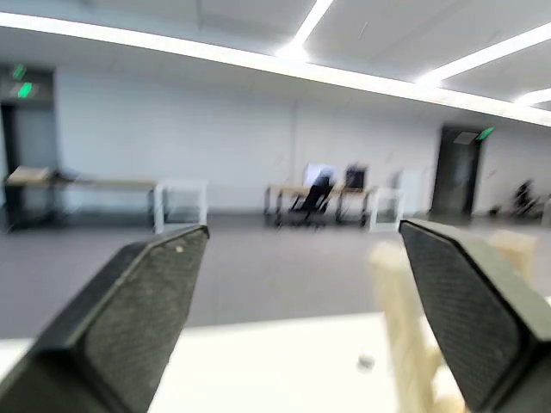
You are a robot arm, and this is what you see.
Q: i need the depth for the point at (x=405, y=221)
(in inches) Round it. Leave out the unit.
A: 4
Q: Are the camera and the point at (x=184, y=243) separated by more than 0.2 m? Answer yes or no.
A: No
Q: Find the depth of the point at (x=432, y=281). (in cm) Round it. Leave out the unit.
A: 8
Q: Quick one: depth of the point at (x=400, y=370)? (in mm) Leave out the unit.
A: 226
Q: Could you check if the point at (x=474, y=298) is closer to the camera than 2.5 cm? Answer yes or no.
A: No
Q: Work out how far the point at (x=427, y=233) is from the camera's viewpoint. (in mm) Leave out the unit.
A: 80
